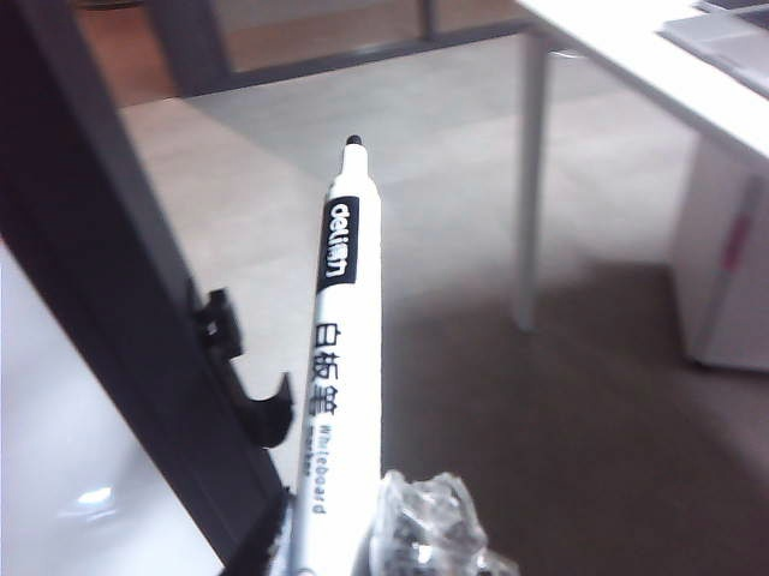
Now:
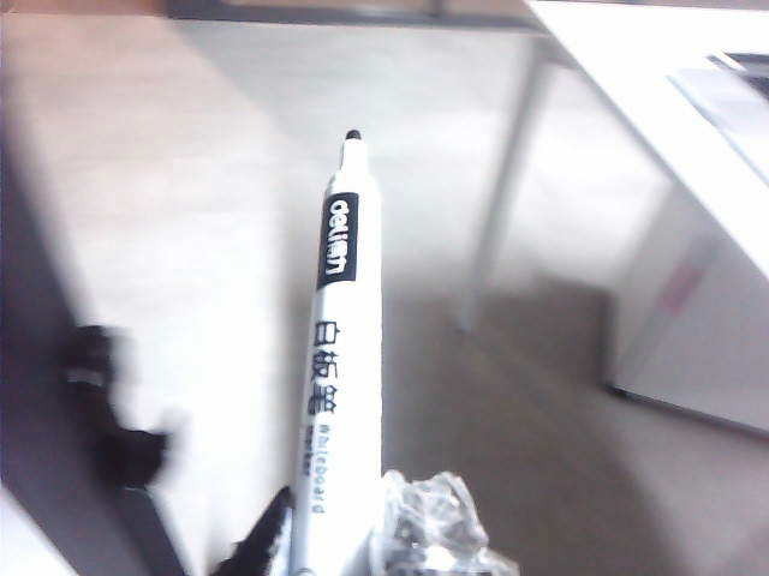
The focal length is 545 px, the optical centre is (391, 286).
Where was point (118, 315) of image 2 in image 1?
hidden
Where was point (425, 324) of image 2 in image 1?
[482, 332]
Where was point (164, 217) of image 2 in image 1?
[213, 278]
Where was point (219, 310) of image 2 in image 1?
[280, 354]
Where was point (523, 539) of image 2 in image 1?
[627, 529]
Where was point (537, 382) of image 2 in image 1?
[608, 368]
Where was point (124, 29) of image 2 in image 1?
[146, 115]
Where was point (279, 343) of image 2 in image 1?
hidden
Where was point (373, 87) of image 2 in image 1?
[385, 117]
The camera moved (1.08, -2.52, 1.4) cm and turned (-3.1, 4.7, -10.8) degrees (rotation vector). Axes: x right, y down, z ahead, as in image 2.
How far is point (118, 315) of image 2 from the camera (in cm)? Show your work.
Match in image 1: hidden, so can't triangulate
Depth ≈ 135.9 cm
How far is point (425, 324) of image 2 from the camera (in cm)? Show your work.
Match in image 1: (482, 332)
Lens distortion: small
Corrected for the turn = (482, 332) rotated by (3.1, -4.7, 10.8) degrees = (429, 314)
Shift in y = 314 − 324 = -10 px
Pixels from centre = 314 − 286 = 28 px
Depth = (focal length × move down − pixels from centre × move ahead) ÷ shift = (545 × (-2.52) − 28 × 1.4) ÷ (-10) = (-1373.4 − 39.2) ÷ (-10) = -1412.6 ÷ (-10) = 141.3 cm
